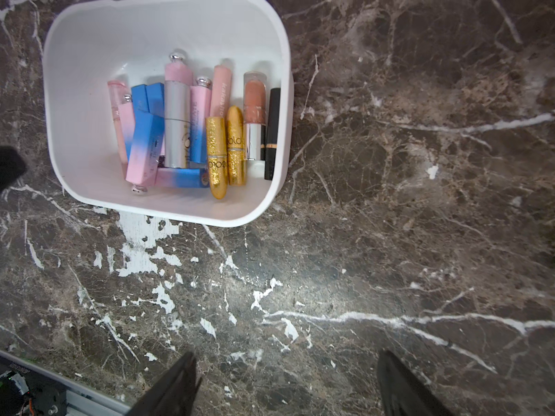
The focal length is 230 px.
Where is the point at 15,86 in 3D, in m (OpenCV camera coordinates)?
(-0.368, -0.159, 0.342)

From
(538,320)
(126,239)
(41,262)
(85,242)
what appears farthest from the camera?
(41,262)

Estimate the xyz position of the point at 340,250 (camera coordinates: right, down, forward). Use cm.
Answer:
(6.5, 4.0, 23.5)

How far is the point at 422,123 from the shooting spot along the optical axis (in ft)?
0.655

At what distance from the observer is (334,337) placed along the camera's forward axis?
0.249 metres

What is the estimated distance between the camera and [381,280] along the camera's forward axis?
227 millimetres

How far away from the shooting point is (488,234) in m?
0.195

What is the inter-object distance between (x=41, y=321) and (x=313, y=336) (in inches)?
17.57

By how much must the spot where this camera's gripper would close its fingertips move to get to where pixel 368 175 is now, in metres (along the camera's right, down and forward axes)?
(0.082, -0.079, 0.123)

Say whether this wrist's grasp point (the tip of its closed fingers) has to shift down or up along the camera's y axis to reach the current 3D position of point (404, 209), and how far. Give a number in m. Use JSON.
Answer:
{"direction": "up", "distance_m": 0.050}

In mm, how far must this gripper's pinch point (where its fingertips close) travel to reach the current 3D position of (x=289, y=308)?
174

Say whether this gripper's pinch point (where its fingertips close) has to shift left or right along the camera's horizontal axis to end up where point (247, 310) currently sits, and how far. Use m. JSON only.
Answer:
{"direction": "left", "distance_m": 0.039}

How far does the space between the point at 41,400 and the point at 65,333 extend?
0.130m

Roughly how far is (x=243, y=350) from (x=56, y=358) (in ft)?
1.139

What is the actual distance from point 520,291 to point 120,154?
42.2 centimetres

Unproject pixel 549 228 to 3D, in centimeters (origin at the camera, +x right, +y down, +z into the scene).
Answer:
(22.3, 1.5, 18.2)

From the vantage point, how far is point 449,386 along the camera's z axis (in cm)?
22.0

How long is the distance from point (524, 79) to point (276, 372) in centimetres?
35.2

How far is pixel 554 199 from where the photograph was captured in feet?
0.587

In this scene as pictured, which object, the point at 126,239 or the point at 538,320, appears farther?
the point at 126,239

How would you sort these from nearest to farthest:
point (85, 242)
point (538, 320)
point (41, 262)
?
point (538, 320)
point (85, 242)
point (41, 262)

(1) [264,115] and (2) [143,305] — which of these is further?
(2) [143,305]

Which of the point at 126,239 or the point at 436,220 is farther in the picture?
the point at 126,239

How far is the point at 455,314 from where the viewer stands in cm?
21.1

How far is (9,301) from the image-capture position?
41.1cm

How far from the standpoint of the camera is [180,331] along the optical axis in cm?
31.0
